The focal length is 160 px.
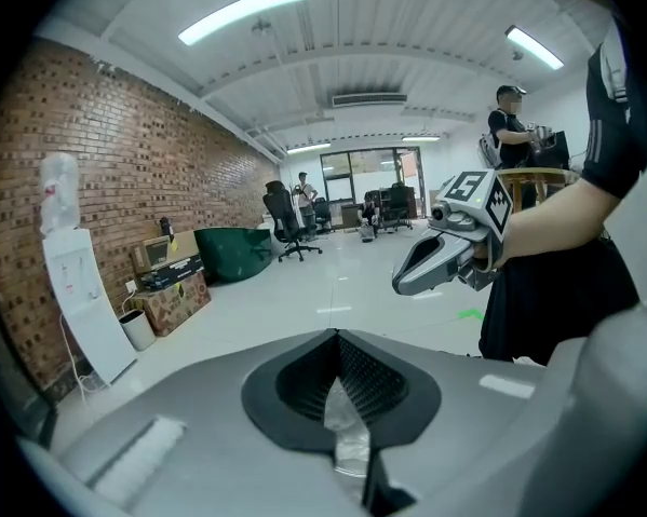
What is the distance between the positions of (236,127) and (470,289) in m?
4.20

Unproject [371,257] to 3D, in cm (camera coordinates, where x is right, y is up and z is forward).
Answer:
(59.8, 1.2, 199.8)

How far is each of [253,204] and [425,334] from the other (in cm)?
359.9

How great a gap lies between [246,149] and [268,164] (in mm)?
1117

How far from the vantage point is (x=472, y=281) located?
18.0 cm

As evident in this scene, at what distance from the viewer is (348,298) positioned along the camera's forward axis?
1149 millimetres

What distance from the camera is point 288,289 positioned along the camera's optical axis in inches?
57.85

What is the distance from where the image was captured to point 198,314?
3.905 feet

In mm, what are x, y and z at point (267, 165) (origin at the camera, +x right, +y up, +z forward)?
(-1561, 2516, 3977)

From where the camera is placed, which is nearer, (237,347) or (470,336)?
(470,336)

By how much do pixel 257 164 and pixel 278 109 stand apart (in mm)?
1425

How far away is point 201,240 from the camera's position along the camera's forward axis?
60.03 inches

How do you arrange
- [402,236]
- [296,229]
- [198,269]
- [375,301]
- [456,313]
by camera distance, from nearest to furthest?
1. [456,313]
2. [375,301]
3. [198,269]
4. [296,229]
5. [402,236]

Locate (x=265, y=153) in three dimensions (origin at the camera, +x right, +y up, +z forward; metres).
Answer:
(-1.557, 2.714, 3.701)

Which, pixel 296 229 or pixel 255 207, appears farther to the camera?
pixel 255 207

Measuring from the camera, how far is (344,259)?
2097mm

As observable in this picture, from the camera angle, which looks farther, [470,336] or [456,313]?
[456,313]

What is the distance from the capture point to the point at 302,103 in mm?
2296

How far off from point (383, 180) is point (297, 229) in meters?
3.70

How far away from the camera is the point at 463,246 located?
0.489 feet

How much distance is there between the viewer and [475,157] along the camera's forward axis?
8.677ft

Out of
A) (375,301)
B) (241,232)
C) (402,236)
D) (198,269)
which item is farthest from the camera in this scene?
(402,236)

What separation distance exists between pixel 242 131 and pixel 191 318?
352.8 cm
